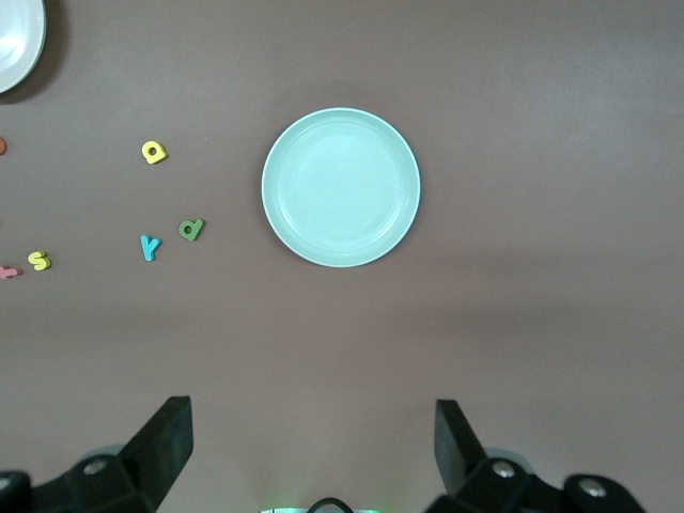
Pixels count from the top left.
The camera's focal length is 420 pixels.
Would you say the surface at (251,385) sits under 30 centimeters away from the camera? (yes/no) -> No.
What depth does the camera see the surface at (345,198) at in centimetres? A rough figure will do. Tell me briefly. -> About 54 centimeters.
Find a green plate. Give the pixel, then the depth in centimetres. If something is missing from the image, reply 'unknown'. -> (342,188), 54 centimeters
